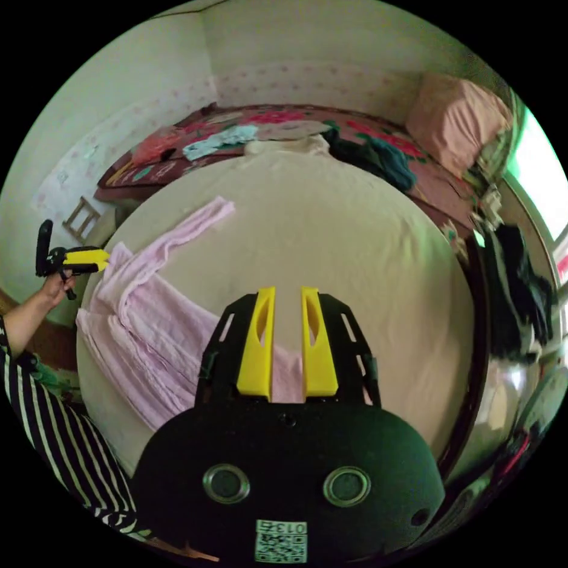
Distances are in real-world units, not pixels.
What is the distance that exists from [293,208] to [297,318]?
0.753 feet

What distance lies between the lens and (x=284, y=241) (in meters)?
0.300

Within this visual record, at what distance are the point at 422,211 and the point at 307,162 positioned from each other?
1.136 feet

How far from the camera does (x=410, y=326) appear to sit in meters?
0.222

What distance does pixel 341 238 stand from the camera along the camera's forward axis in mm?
297

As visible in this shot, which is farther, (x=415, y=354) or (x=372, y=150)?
(x=372, y=150)

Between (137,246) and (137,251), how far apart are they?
0.022 m

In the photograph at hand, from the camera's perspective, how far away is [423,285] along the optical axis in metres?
0.249

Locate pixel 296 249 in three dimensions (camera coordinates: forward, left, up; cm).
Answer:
(29.1, -2.1, 6.0)

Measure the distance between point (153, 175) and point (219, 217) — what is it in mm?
767

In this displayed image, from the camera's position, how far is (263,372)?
0.063 meters

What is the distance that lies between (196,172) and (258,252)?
43.4 centimetres

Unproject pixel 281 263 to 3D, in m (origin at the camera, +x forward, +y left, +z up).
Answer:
(0.281, 0.004, 0.034)

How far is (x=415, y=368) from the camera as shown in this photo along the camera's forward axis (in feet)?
0.639

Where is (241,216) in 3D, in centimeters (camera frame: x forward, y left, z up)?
(33.6, 8.9, 14.1)

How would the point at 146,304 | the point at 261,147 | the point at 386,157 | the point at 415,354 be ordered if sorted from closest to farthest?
the point at 415,354 < the point at 146,304 < the point at 386,157 < the point at 261,147

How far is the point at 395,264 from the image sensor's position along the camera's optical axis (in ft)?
0.882

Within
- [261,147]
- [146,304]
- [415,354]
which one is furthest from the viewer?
[261,147]

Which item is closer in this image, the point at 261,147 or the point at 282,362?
the point at 282,362

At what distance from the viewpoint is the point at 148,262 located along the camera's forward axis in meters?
0.303

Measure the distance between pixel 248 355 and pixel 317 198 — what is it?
0.368 m

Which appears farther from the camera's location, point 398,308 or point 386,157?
point 386,157

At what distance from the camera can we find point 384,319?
23.2cm
